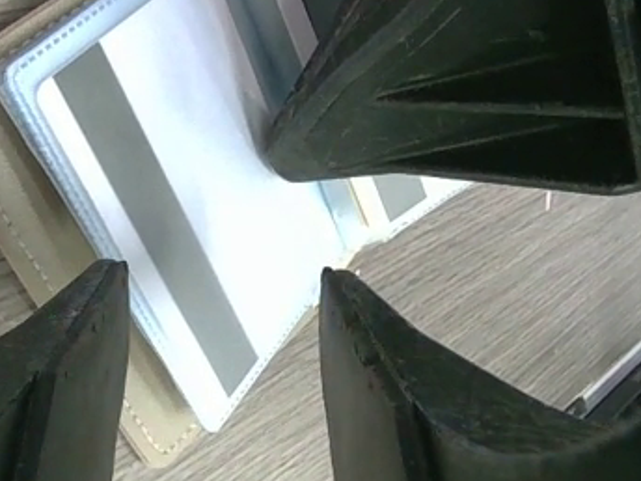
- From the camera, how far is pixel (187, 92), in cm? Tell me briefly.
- Close to 17 centimeters.
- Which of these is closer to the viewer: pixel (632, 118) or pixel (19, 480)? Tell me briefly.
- Pixel (19, 480), by the look of it.
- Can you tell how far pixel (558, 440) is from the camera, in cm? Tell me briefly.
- Pixel (558, 440) sits about 7 centimeters away.
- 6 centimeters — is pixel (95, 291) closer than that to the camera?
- No.
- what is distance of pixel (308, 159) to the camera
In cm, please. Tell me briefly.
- That's 18 centimeters.
